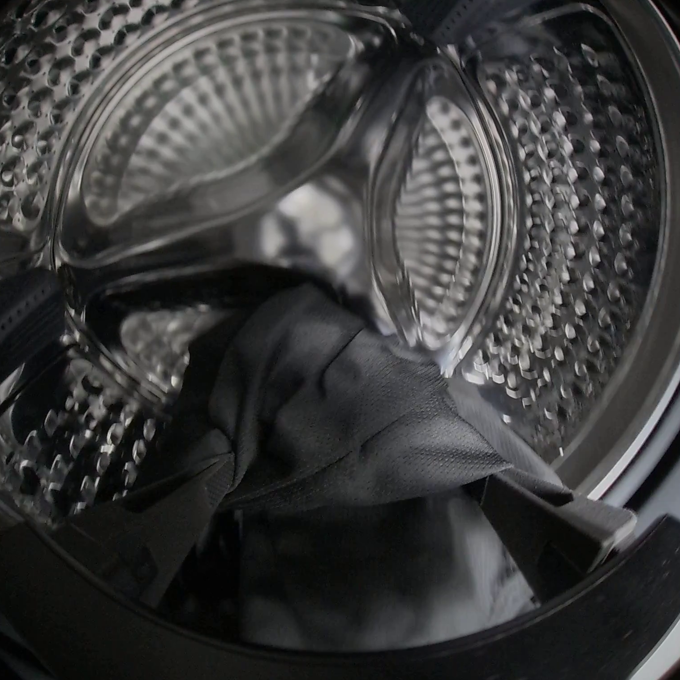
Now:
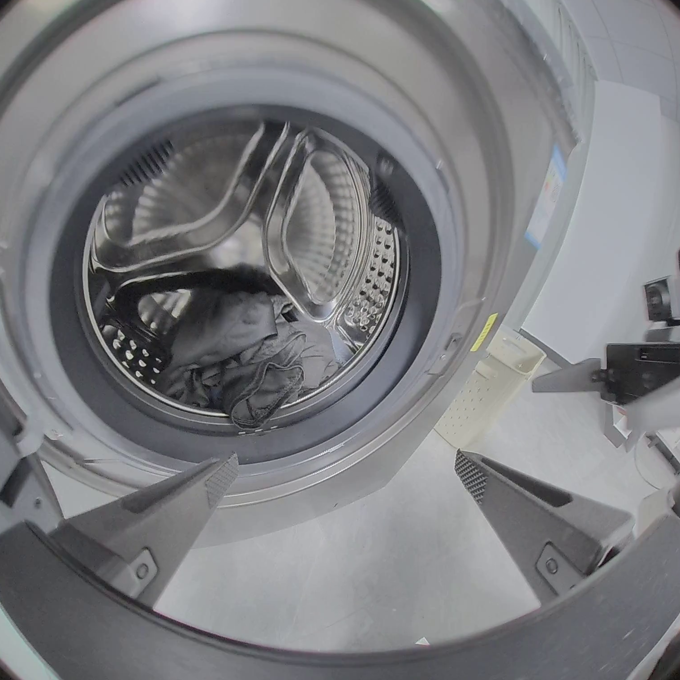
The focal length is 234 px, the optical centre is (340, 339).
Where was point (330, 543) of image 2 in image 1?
out of view
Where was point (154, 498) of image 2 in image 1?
on the gripper
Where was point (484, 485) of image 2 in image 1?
on the gripper
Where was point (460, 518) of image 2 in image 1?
out of view
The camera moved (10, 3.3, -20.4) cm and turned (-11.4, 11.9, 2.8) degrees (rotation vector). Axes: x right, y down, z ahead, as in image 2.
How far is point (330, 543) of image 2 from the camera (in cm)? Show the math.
Same point in image 1: out of view, so can't triangulate
Estimated depth ≈ 40.2 cm
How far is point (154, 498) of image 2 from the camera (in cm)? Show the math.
Same point in image 1: it moves with the camera, so can't triangulate
Estimated depth ≈ 4.9 cm
